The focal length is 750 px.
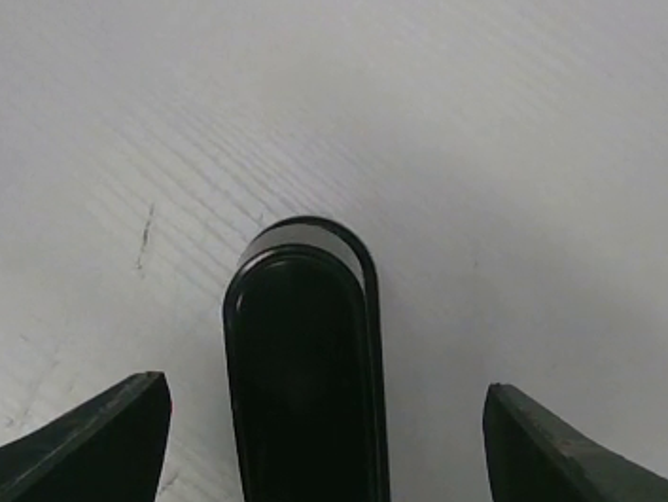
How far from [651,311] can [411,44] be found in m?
0.095

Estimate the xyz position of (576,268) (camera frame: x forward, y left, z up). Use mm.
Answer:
(197, -64, -5)

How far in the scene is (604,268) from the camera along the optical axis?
0.196 meters

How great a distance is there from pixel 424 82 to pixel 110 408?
0.121 meters

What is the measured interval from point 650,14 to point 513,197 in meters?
0.060

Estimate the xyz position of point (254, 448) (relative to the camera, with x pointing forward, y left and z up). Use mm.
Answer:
(144, 16, -39)

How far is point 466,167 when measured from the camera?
0.198 metres

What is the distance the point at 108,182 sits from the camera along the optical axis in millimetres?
201

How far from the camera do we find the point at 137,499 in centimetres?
12.9

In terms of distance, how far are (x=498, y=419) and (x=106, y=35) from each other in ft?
0.471

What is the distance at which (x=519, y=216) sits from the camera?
198 mm

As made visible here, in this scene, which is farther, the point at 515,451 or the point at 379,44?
the point at 379,44

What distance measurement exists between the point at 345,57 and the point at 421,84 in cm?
2.1

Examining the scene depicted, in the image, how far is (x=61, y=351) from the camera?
0.653 feet

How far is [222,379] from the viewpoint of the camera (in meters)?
0.198

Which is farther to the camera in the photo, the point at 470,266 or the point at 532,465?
the point at 470,266

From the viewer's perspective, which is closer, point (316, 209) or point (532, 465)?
point (532, 465)

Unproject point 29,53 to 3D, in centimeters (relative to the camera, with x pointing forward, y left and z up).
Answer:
(20.2, 8.1, 5.2)

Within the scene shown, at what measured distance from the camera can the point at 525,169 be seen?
0.650 ft

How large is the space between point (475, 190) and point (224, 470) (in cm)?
10.0

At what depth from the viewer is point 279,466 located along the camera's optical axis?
0.472 ft
